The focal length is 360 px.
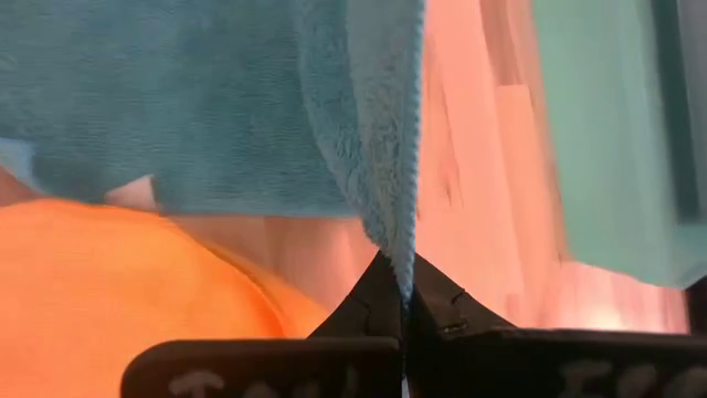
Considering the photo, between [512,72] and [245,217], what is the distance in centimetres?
21.6

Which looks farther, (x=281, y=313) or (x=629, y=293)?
(x=629, y=293)

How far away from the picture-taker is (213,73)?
0.17 metres

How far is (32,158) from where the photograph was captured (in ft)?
0.47

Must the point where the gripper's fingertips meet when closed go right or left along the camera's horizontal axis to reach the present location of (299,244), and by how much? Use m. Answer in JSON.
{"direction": "left", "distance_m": 0.041}

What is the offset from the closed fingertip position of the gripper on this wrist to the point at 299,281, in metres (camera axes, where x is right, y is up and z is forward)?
(-0.041, -0.025, 0.083)

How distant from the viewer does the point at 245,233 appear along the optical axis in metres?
0.18

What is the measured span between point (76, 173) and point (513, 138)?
0.26 metres

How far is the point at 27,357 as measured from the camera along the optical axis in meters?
0.14

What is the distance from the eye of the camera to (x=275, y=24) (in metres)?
0.19

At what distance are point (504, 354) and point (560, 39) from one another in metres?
0.32

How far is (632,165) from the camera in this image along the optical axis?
12.81 inches

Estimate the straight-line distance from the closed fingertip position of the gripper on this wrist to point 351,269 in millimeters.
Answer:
99

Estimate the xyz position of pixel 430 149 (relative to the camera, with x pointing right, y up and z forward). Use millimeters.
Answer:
(48, 33, 230)

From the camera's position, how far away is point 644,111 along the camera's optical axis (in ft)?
1.10

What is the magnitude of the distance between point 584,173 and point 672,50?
16.9cm

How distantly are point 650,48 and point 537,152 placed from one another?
0.628ft

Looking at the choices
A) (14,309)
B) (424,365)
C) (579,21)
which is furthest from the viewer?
(579,21)

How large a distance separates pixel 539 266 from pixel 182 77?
10.55 inches

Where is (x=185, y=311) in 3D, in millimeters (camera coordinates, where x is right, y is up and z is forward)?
(-79, -51, 164)

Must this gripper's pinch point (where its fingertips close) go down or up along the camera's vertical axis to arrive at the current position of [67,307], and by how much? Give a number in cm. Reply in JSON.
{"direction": "down", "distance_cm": 2.5}

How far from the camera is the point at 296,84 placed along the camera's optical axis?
188 mm

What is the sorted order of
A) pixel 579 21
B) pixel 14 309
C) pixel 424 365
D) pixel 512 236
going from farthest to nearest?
pixel 579 21 > pixel 512 236 > pixel 14 309 > pixel 424 365

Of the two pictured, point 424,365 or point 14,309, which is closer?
point 424,365

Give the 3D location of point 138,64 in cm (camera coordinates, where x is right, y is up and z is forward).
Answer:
(-9.8, 6.2, 16.0)

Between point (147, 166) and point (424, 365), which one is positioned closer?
point (424, 365)

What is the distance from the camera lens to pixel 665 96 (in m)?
0.34
